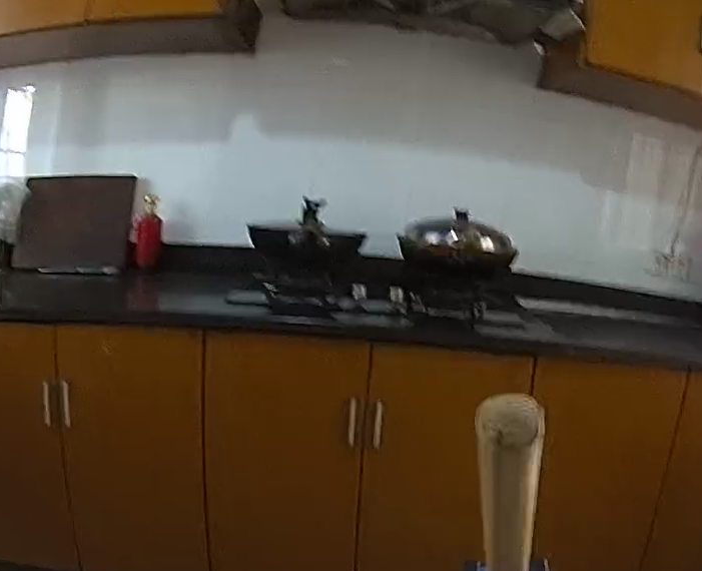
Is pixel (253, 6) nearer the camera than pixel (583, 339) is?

no

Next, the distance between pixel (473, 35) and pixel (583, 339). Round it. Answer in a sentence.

Between pixel (473, 35) and pixel (583, 339), the distance is 1.0m.

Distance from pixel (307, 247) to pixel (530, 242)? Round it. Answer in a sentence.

The actual distance between pixel (530, 242) and pixel (307, 247) is close to 0.8m.

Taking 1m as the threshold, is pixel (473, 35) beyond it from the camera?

yes

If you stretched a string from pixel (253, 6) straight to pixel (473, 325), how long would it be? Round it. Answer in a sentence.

distance from pixel (253, 6) to pixel (473, 325) is roughly 1.1m

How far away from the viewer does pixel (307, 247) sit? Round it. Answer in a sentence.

Measured from the camera, pixel (307, 247) is 1.5m away.

